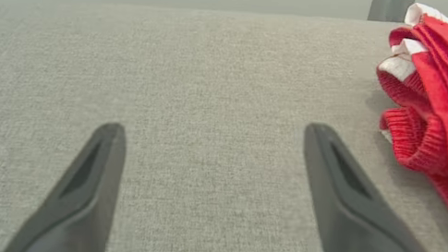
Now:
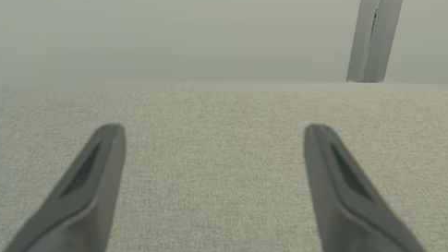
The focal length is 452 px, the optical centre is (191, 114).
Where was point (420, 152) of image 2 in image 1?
out of view
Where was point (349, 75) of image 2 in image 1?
[371, 17]
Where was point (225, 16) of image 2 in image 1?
out of view
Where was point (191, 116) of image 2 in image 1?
[198, 45]
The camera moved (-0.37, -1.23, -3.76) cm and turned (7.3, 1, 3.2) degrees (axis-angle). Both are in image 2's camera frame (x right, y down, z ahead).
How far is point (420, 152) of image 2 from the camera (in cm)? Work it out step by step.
Same point in image 1: out of view, so can't triangulate
Depth by eye ≈ 37.6 cm
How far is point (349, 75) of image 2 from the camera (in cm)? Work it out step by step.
Same point in image 1: (371, 17)
Lens distortion: small
Corrected for the turn = (371, 17) rotated by (-7.3, -1, -3.2) degrees = (354, 67)
Parallax in y = 67 - 75 = -8 px, too small to triangulate
Depth by eye ≈ 84.4 cm
